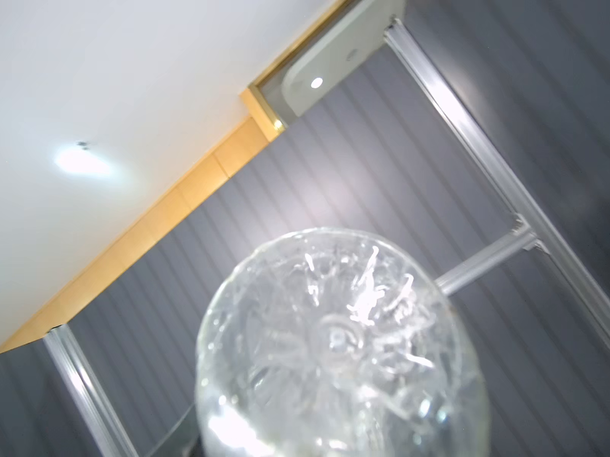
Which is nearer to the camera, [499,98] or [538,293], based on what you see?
[499,98]

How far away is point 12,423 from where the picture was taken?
0.65m

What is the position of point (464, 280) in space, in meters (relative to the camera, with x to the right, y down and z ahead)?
(0.339, 0.102, 0.531)

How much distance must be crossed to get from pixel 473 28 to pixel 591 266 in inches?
17.22

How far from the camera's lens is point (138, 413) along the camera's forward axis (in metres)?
0.77

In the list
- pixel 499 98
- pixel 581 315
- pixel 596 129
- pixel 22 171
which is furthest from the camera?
pixel 22 171

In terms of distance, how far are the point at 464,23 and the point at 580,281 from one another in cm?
49.3

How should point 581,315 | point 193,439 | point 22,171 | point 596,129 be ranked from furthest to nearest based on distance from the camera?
point 22,171
point 581,315
point 596,129
point 193,439

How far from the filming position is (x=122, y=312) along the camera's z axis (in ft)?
2.51

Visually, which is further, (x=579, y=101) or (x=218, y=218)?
(x=218, y=218)

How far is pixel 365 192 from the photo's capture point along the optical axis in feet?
1.90

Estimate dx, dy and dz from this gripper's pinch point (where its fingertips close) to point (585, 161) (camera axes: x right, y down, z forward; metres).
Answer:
(0.366, -0.131, 0.225)

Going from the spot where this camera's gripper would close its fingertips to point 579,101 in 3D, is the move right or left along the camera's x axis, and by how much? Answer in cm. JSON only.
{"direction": "right", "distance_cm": 32.4}

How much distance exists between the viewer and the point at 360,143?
0.58m

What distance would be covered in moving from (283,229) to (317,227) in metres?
0.08

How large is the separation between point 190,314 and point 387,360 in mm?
731

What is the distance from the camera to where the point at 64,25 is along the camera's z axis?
107.3 cm

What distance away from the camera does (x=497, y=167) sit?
1.617 ft

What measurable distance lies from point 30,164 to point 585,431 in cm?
233.3

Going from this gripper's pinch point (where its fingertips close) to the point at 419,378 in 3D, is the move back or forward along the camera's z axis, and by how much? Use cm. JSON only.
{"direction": "back", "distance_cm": 2.1}

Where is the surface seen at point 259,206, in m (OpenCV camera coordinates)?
(-0.112, -0.051, 0.641)

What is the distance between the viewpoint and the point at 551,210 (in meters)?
0.45

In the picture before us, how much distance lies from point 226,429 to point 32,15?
1586mm

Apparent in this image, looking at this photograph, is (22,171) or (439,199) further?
(22,171)

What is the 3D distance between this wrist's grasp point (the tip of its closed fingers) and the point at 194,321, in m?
0.71

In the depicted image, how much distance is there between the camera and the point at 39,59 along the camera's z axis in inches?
43.53

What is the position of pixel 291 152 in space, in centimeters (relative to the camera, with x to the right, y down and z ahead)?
(-3.1, -17.2, 61.5)
